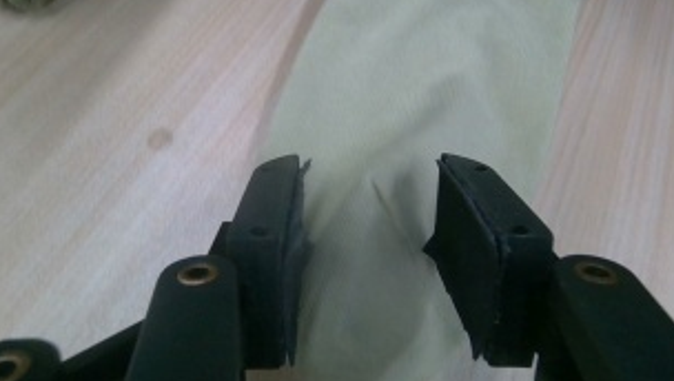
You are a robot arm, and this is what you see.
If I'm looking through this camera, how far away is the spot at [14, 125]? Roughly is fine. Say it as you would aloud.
one hundred fourteen millimetres
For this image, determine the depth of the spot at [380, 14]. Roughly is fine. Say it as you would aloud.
one hundred forty-nine millimetres
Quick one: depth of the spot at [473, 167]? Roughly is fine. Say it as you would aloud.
ninety-two millimetres
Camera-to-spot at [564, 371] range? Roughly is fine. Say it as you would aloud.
sixty-eight millimetres
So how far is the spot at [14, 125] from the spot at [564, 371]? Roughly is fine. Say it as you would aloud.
one hundred twenty-six millimetres
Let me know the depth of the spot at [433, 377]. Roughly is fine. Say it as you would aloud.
one hundred eight millimetres
